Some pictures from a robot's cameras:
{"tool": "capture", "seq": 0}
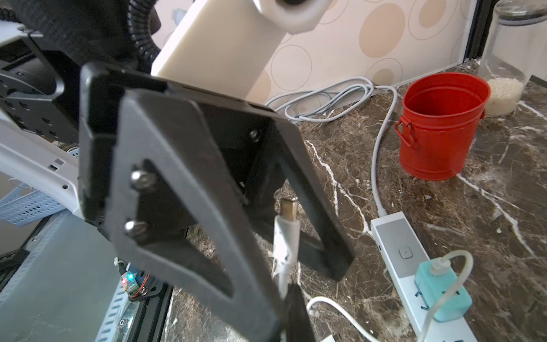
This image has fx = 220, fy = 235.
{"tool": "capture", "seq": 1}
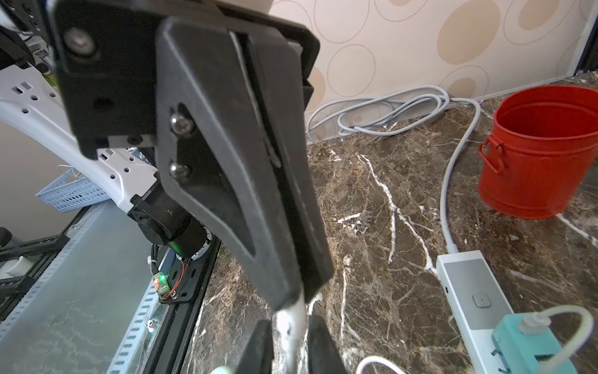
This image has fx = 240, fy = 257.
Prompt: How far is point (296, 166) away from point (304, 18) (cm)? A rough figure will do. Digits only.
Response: 51

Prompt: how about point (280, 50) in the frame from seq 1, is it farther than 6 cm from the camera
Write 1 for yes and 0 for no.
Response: 1

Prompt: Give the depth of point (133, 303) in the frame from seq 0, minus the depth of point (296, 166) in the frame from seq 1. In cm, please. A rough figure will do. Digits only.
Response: 30

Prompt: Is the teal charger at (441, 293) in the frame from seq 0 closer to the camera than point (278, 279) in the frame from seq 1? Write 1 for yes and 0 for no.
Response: 0

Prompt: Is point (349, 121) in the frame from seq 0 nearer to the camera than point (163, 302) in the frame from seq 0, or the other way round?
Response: point (163, 302) in the frame from seq 0

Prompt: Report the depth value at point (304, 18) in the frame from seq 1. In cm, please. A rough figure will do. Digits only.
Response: 48

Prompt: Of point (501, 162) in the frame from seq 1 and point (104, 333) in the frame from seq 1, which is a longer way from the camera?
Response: point (104, 333) in the frame from seq 1

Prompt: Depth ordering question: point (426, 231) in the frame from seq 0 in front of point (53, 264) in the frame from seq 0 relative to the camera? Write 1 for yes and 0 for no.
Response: 1

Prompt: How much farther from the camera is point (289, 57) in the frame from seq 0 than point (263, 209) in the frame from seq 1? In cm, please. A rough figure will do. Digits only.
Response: 46

